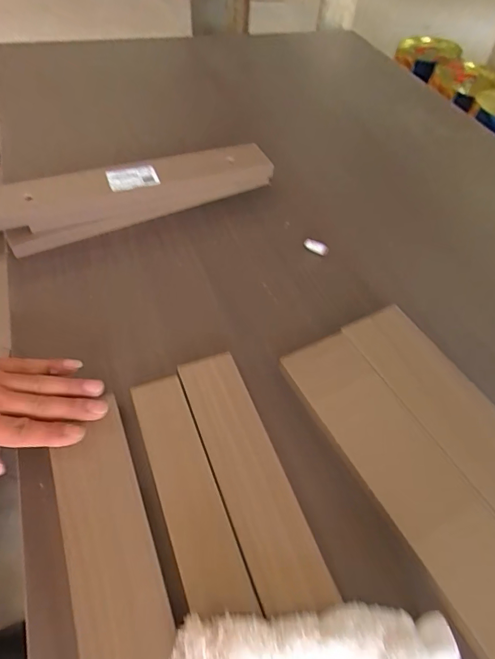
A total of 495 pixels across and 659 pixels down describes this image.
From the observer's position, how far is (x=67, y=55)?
0.887 meters

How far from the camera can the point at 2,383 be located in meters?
0.341

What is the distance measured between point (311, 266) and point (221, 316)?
0.141m

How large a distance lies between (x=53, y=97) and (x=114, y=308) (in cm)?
76.8

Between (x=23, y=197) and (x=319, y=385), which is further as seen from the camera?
(x=23, y=197)

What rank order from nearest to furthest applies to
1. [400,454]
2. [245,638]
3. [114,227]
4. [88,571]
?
[245,638]
[88,571]
[400,454]
[114,227]

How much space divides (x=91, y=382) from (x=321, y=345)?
22.7 centimetres

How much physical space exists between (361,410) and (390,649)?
0.589ft

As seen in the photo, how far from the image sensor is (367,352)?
1.408ft

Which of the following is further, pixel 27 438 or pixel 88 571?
pixel 27 438

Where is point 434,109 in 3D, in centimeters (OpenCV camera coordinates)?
(35.0, -41.2, 77.2)

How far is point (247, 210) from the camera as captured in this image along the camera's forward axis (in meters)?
0.606

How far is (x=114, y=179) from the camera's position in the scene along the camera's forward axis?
515 millimetres

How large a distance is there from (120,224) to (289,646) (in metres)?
0.472

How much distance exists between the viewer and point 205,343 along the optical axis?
1.513 feet

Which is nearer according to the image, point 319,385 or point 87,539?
point 87,539

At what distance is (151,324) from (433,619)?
359mm

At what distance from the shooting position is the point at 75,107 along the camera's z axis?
983mm

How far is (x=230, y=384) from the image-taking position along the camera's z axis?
0.394 m

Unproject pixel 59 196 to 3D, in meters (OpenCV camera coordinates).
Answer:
(-0.224, -0.159, 0.493)

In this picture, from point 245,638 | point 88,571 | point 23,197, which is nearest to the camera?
point 245,638

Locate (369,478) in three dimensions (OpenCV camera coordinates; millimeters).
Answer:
(105, 128, 354)

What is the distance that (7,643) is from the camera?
734 millimetres
